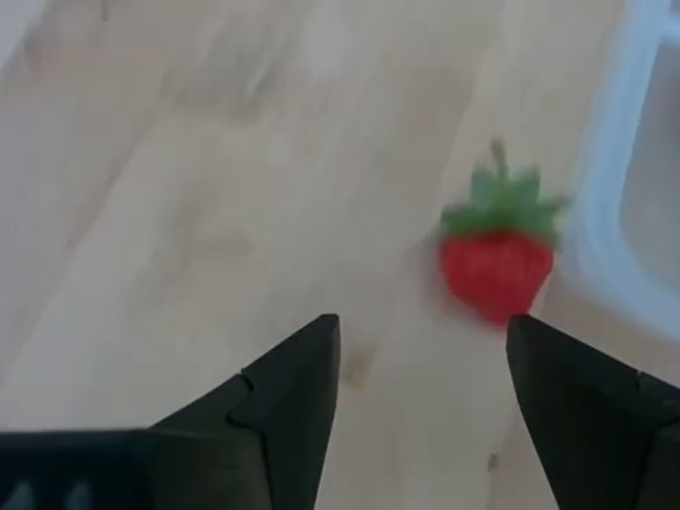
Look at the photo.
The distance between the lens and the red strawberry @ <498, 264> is 13 cm.
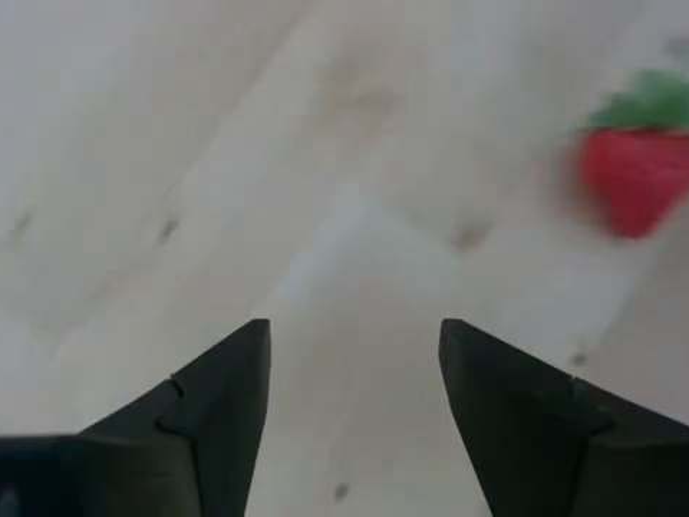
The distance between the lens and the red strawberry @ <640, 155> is 14 cm.
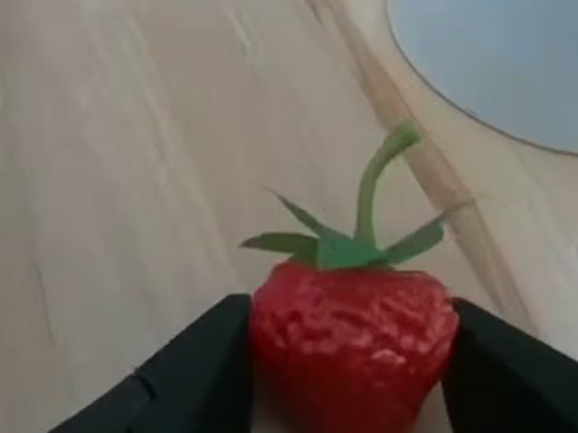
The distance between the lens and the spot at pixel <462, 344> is 9 cm.
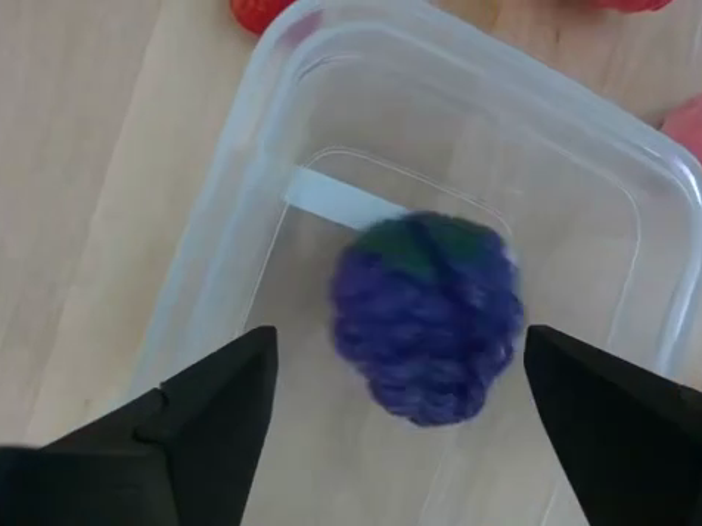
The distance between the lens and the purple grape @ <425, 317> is 12 cm.
